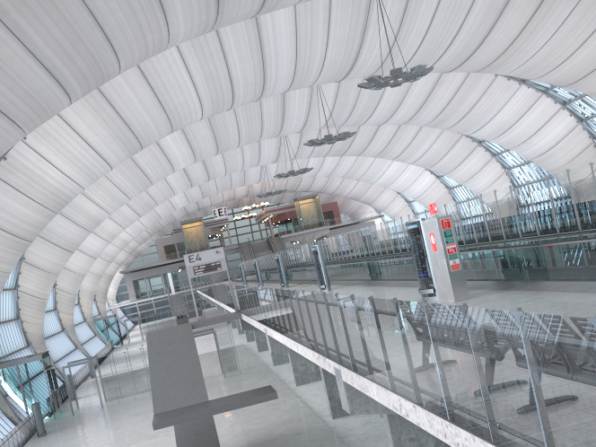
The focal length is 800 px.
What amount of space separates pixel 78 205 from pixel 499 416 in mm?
57778

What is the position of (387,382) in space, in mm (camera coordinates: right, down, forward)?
(994, 1773, 8767)

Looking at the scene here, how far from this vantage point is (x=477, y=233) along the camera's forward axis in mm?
21892

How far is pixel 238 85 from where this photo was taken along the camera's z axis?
4559cm

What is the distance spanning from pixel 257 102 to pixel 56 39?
118 ft

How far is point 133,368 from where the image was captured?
49526 mm

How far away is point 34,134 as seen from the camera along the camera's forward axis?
132 ft

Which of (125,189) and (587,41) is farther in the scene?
(125,189)

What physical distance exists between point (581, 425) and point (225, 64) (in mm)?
40328

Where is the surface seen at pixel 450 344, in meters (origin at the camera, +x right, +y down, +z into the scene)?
(1.22, 0.97, 6.33)

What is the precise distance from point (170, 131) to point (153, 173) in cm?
1572

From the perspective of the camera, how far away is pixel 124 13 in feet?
86.4

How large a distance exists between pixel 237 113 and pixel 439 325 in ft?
183

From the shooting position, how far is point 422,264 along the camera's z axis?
59.7ft

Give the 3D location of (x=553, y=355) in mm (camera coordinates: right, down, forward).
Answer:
(1477, 766, 4515)

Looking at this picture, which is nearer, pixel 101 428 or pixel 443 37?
pixel 101 428

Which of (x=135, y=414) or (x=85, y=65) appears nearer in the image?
(x=85, y=65)

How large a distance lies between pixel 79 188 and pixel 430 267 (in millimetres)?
32462

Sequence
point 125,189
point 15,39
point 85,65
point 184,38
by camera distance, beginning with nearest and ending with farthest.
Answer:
1. point 15,39
2. point 85,65
3. point 184,38
4. point 125,189

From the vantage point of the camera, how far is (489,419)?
5780 millimetres

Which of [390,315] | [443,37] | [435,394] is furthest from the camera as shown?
[443,37]

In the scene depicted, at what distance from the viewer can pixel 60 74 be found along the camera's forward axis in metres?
27.1

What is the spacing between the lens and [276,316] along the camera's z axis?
59.7ft
